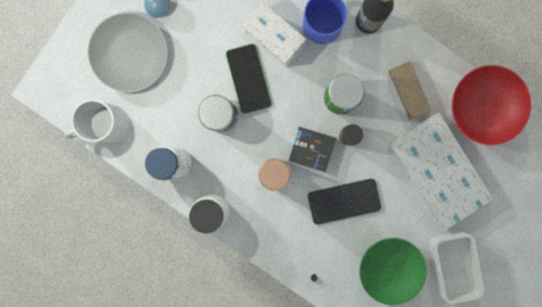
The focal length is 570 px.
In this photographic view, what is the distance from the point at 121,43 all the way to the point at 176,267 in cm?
91.5

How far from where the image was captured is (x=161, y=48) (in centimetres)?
125.4

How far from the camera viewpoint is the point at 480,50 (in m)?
1.908

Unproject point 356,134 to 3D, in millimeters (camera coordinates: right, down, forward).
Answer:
(179, -39, 1191)

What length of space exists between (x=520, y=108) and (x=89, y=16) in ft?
3.159

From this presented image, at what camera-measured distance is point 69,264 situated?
6.397ft

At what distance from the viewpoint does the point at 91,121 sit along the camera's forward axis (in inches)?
50.05

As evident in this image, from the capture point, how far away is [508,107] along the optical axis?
1240mm

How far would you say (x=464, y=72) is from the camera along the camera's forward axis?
125.2 cm

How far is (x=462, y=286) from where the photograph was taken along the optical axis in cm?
124.9

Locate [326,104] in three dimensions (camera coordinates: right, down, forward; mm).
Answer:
(120, -105, 1237)

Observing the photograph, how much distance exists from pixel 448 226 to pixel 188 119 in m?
0.616

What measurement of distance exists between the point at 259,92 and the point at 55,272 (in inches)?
44.28

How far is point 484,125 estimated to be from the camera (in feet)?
4.088

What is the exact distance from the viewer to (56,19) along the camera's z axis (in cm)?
195.1

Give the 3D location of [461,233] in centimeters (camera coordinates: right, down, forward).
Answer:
(41.6, 17.4, 122.5)
